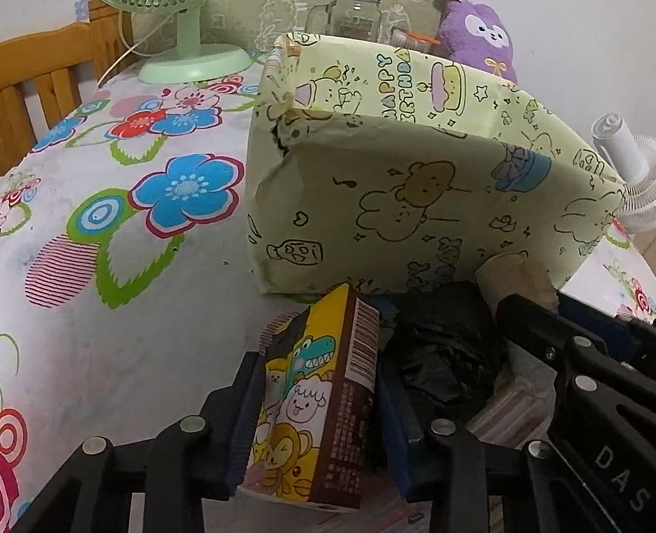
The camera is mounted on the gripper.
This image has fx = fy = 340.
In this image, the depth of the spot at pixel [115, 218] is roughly 0.191 meters.
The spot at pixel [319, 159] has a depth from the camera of 0.101 meters.
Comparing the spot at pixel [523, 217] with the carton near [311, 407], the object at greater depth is the spot at pixel [523, 217].
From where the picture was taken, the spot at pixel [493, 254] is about 0.154 meters away.
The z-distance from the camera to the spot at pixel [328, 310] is 0.113 meters.
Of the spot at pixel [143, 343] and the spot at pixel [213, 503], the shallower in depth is the spot at pixel [213, 503].
